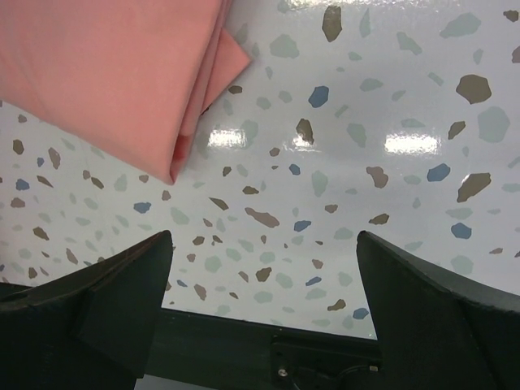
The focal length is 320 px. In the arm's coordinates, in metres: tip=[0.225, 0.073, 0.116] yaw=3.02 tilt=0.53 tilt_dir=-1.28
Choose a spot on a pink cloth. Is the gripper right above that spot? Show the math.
Pink cloth: pixel (123, 73)
Spot straight below the gripper: (297, 169)
Offset right in the picture: about -0.116 m
Offset up in the picture: about 0.070 m
Picture right, in the arm's axes = (cos(yaw), sin(yaw)) = (cos(3.02), sin(3.02)) = (-0.993, 0.121)
Picture up, in the arm's axes = (-sin(yaw), cos(yaw)) = (-0.121, -0.993)
Move = offset right * picture right + offset up * picture up = -0.116 * (-0.993, 0.121) + 0.070 * (-0.121, -0.993) = (0.107, -0.084) m
New position = tip + move = (0.225, 0.073) + (0.107, -0.084) = (0.332, -0.011) m
Distance to move = sqrt(0.107^2 + (-0.084)^2) = 0.136 m
Lined up (within 0.02 m)? 0.136 >= 0.02, so no
